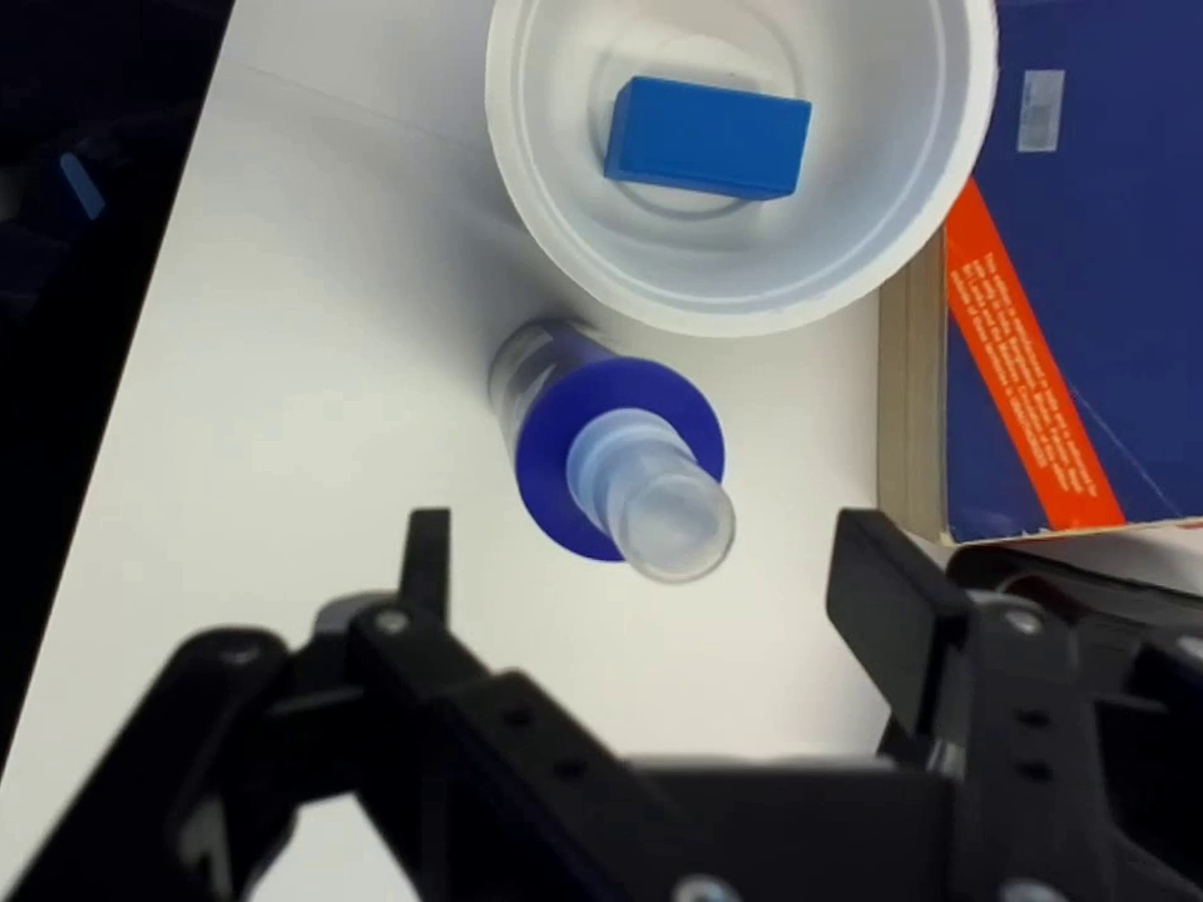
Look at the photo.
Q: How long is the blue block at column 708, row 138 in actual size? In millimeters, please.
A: 64
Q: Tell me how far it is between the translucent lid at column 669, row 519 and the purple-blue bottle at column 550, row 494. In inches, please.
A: 1.9
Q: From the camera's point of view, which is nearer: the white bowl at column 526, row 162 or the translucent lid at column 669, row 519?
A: translucent lid
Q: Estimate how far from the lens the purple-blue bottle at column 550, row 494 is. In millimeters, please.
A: 226
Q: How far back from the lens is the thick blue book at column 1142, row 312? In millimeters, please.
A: 314
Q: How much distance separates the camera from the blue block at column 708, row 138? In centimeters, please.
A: 30.4
